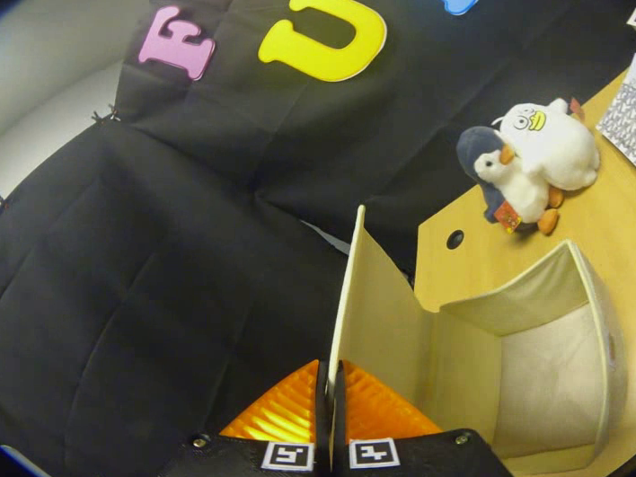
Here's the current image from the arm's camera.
What's the z-distance of the point at (271, 453) from the camera (inches)? Leave out the unit. Answer: 2.3
camera to the point at (122, 313) distance pls
Answer in inches. Leave out the unit. Answer: 25.1
am i right that the point at (309, 236) is further from camera than the point at (171, 258) Answer: yes
What's the depth to the point at (479, 340) (inches)? Leave out the unit. Answer: 12.4
how far away is the point at (190, 166) from the camera in this shot
Answer in inches. Leave out the unit. Answer: 37.4
